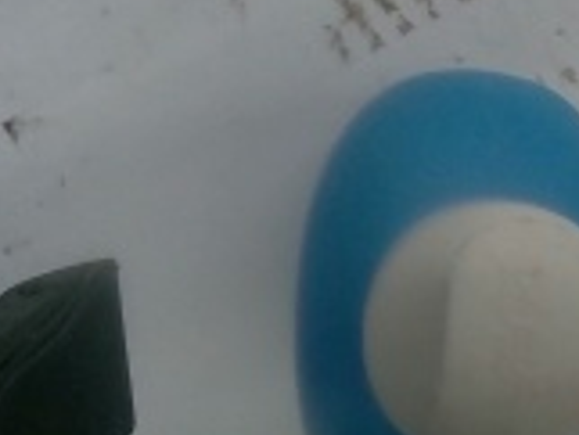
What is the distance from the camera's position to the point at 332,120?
10.86 inches

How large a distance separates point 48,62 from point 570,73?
181mm

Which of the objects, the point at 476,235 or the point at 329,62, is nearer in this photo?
the point at 476,235

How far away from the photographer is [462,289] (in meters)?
0.084

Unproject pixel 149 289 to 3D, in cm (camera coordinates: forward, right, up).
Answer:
(28.5, -4.9, -2.6)

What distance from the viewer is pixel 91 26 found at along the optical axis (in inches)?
10.99

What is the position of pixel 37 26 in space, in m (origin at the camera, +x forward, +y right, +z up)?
(0.281, -0.085, 0.065)

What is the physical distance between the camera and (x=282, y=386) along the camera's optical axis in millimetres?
285

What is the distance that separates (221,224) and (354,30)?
0.270 feet

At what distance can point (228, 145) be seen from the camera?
0.279 meters

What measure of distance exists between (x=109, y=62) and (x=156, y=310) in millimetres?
88

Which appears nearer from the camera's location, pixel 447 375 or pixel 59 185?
pixel 447 375

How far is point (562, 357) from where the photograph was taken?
83 mm

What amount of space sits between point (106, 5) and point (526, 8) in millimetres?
145

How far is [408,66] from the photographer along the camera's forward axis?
0.272m

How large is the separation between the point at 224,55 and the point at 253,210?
0.054m

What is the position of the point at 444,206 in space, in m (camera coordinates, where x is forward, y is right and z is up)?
(0.096, 0.019, 0.001)

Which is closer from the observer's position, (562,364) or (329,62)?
(562,364)

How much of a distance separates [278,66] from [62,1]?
3.01 inches

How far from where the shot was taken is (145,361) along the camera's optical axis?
0.945 feet

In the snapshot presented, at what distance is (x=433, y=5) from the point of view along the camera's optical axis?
10.62 inches
